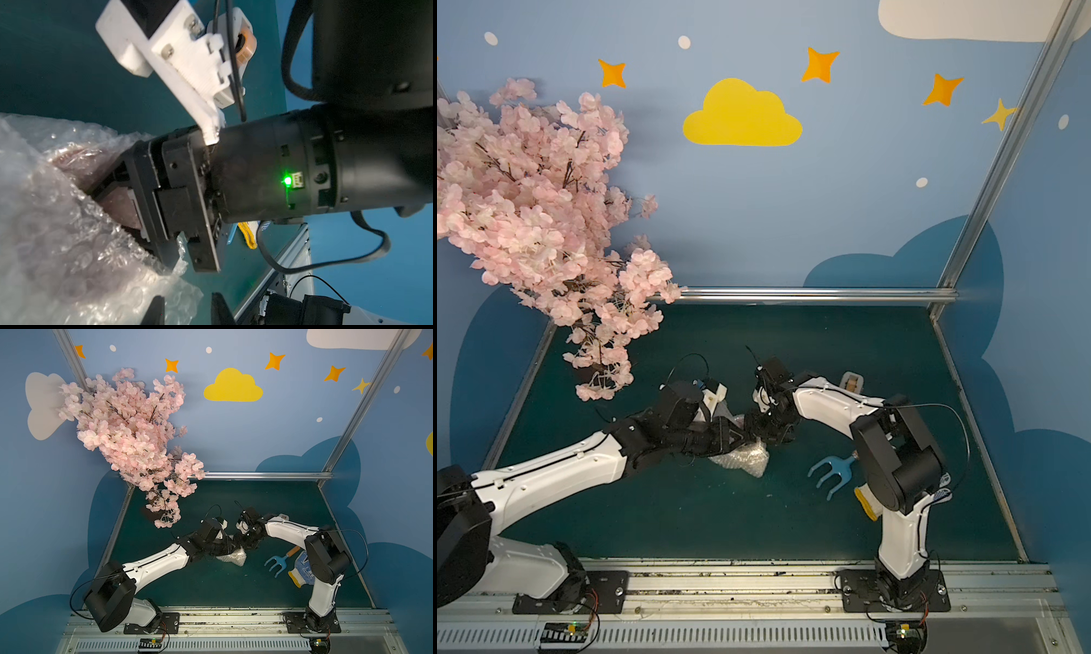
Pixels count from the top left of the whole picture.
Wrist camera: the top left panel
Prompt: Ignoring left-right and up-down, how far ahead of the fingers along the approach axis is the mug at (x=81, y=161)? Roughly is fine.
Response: 5 centimetres

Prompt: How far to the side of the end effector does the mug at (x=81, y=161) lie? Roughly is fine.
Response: left: 6 centimetres

